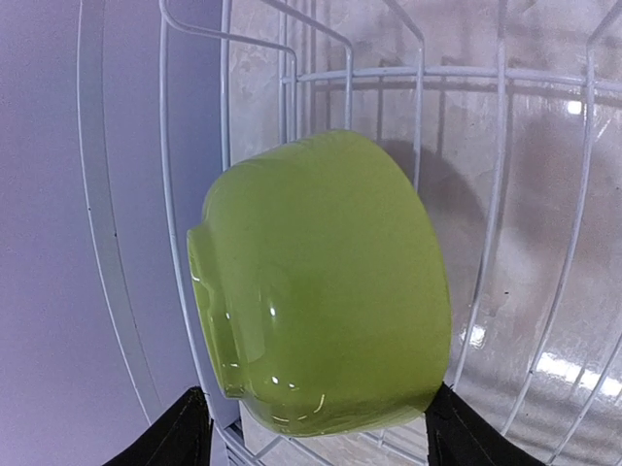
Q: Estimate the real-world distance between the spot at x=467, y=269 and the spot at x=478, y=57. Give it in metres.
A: 0.091 metres
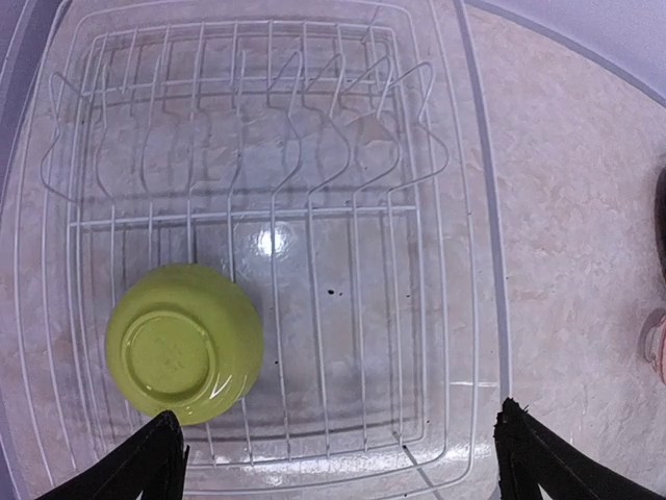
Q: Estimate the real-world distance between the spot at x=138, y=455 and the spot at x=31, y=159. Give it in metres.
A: 0.316 metres
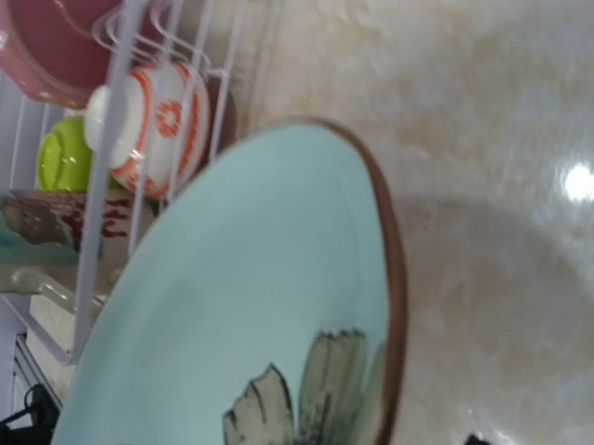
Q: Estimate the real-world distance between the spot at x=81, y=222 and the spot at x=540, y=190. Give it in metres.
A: 0.301 metres
